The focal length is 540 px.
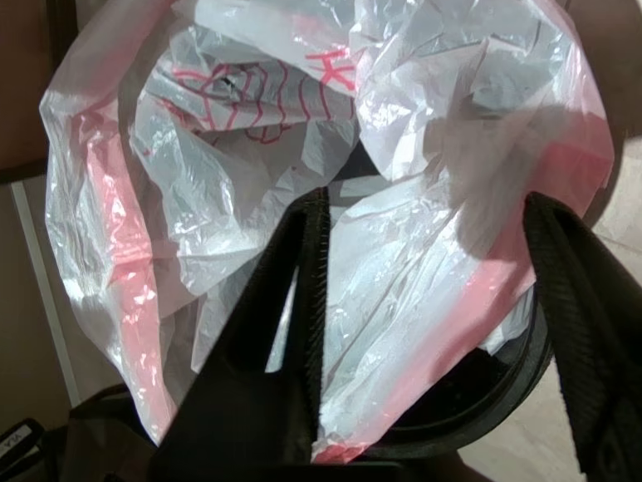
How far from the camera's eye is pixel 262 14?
0.247m

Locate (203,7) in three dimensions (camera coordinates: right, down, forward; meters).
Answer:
(-0.056, -0.112, 0.259)

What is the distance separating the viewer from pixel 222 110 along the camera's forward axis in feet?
1.021

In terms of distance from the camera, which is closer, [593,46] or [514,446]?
[593,46]

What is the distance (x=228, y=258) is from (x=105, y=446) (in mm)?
366

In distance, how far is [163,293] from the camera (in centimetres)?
31.3

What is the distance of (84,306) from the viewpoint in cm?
31.5

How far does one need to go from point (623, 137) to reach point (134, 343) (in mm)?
387

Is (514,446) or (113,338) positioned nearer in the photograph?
(113,338)

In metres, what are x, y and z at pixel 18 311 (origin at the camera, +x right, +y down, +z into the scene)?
(-0.566, 0.132, 1.074)

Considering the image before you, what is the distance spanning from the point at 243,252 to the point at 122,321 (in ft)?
0.244

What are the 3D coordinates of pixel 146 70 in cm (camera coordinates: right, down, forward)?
(-9.5, -9.4, 30.2)

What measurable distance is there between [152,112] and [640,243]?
0.388 m

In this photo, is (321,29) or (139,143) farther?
(139,143)

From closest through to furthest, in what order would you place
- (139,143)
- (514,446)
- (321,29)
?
1. (321,29)
2. (139,143)
3. (514,446)

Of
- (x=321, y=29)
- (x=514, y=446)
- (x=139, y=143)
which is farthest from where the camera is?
(x=514, y=446)

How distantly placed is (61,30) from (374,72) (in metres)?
0.665

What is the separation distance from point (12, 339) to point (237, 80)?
0.984 m

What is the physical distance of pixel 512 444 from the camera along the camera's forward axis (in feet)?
1.883

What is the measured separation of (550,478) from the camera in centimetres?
56.2

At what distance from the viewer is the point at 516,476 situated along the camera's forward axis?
0.588 meters

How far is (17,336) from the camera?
43.12 inches

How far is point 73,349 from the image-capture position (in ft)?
3.865
